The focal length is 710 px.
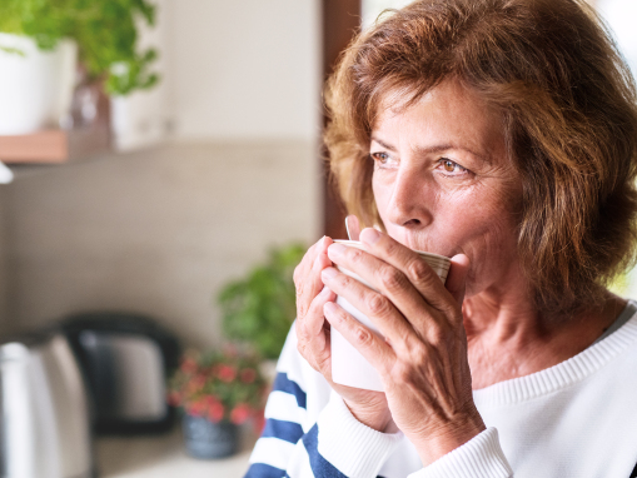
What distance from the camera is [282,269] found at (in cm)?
206

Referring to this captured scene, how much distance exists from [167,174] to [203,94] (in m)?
0.27

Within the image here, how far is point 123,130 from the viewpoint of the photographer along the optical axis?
1654mm

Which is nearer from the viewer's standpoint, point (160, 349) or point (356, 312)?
point (356, 312)

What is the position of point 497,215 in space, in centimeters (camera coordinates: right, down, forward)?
(22, -3, 86)

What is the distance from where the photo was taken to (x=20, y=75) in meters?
1.28

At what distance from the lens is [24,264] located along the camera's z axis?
2199mm

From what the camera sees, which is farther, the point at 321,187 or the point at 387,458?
the point at 321,187

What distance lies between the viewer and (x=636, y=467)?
0.85 meters

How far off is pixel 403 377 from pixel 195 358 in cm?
127

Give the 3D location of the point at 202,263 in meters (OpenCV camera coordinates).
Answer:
(-0.36, 0.08, 2.21)

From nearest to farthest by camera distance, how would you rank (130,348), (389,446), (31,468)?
(389,446) → (31,468) → (130,348)

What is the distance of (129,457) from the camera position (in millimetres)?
1765

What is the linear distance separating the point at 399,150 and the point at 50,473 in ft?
3.77

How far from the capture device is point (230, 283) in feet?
7.10

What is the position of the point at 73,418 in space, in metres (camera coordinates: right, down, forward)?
(-0.55, 0.40, 1.59)

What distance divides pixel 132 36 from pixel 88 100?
0.33 metres

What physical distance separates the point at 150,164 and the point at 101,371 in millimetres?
631

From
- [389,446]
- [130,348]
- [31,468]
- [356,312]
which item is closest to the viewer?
[356,312]

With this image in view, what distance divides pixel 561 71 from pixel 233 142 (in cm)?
142

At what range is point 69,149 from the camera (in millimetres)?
1302

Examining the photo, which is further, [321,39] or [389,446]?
[321,39]

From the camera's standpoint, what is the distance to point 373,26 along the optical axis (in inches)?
36.2
